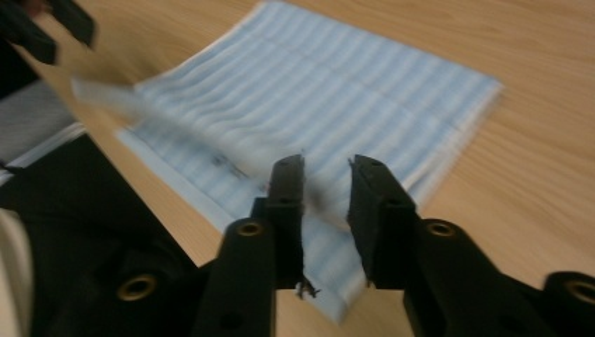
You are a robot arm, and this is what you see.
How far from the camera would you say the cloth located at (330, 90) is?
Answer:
Its depth is about 0.290 m.
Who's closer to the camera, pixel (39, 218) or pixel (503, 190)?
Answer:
Should be pixel (503, 190).
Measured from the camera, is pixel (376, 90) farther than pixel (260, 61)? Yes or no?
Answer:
No.
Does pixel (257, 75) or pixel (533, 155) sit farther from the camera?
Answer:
Probably pixel (257, 75).
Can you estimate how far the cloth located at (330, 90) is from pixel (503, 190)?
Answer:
Around 0.164 m.
